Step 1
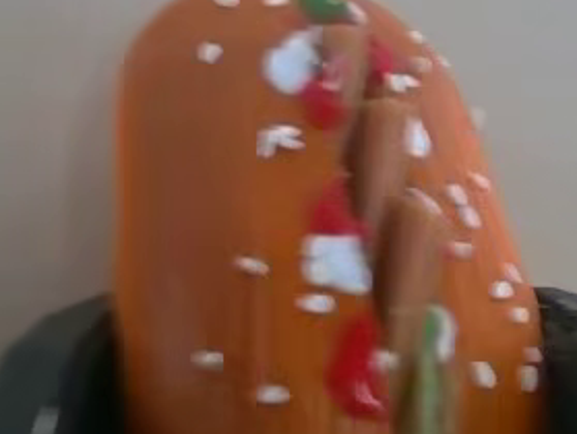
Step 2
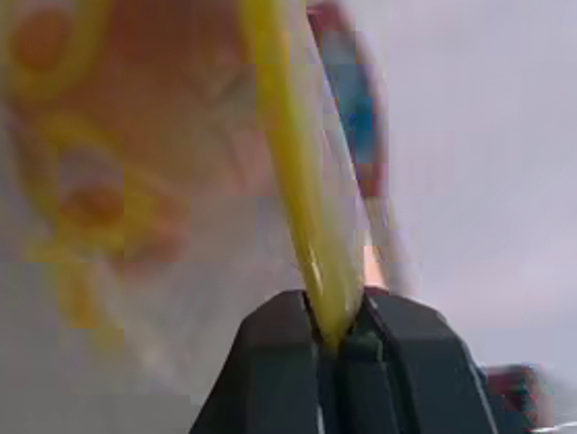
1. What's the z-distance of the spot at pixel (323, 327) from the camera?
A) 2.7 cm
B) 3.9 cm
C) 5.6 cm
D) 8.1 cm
D
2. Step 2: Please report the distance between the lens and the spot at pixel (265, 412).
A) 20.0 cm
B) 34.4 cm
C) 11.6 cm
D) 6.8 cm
D
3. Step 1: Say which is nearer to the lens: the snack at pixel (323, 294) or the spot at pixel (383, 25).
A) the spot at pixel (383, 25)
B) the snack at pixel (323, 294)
B
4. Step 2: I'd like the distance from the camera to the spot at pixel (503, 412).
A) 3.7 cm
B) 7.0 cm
B
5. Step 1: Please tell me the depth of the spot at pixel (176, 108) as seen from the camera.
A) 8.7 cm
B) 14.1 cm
A
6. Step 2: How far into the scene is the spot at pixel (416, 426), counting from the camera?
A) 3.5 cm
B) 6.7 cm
B
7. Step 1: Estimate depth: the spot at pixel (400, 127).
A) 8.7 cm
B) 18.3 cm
A
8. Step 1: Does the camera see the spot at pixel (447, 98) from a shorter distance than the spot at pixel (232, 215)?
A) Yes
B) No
B
